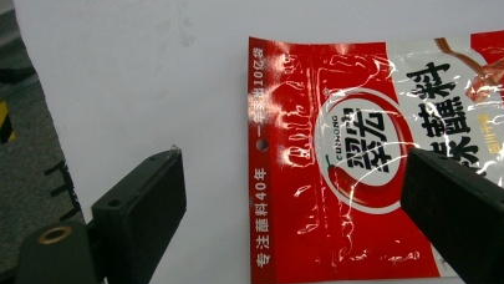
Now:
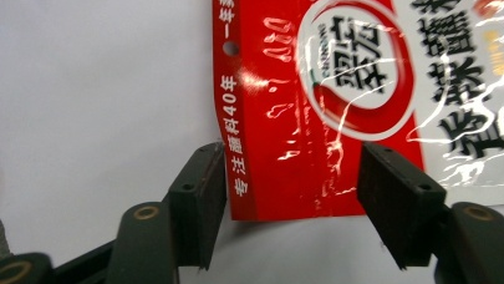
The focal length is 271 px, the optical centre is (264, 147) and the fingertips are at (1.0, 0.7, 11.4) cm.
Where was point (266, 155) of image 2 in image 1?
[289, 230]
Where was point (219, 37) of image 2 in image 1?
[253, 137]
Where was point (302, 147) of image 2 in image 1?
[319, 221]
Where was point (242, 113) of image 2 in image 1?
[270, 197]
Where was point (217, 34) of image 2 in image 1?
[251, 134]
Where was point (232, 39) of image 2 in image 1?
[262, 136]
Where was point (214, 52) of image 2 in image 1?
[249, 150]
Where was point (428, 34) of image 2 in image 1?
[428, 117]
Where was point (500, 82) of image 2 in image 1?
[495, 160]
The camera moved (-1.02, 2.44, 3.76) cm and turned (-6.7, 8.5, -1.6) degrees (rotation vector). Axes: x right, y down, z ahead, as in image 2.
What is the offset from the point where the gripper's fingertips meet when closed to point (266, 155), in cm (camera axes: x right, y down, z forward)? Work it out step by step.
In image 1: (289, 230)
Lens distortion: small
Corrected for the turn = (289, 230) rotated by (6.7, -8.5, 1.6) degrees = (247, 196)
Shift in y = 196 - 155 = 41 px
Pixels from centre = 196 - 147 = 49 px
Depth = (focal length · move down - pixels from centre · move ahead) / shift = (271 · 2.44 - 49 · 3.76) / 41 = (661.24 - 184.24) / 41 = 477 / 41 = 11.6 cm
Right of the camera = (x - centre x) · depth / focal length = (266 - 264) · 11.6 / 271 = 0.1 cm
Down from the camera = (y - centre y) · depth / focal length = (155 - 147) · 11.6 / 271 = 0.3 cm
From the fingertips = (right, down, depth) - fingertips = (0.1, 0.3, 11.6) - (1.0, 0.7, 11.4) = (-0.9, -0.4, 0.2) cm
Between the fingers? yes
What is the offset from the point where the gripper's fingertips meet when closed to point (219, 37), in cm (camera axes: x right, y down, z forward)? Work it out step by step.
In image 1: (253, 137)
Lens distortion: small
Corrected for the turn = (253, 137) rotated by (6.7, -8.5, 1.6) degrees = (213, 104)
Shift in y = 104 - 37 = 67 px
Pixels from centre = 104 - 147 = -43 px
Depth = (focal length · move down - pixels from centre · move ahead) / shift = (271 · 2.44 - (-43) · 3.76) / 67 = (661.24 - (-161.68)) / 67 = 822.92 / 67 = 12.3 cm
Right of the camera = (x - centre x) · depth / focal length = (219 - 264) · 12.3 / 271 = -2.0 cm
Down from the camera = (y - centre y) · depth / focal length = (37 - 147) · 12.3 / 271 = -5.0 cm
From the fingertips = (right, down, depth) - fingertips = (-2.0, -5.0, 12.3) - (1.0, 0.7, 11.4) = (-3.0, -5.7, 0.9) cm
Between the fingers? no
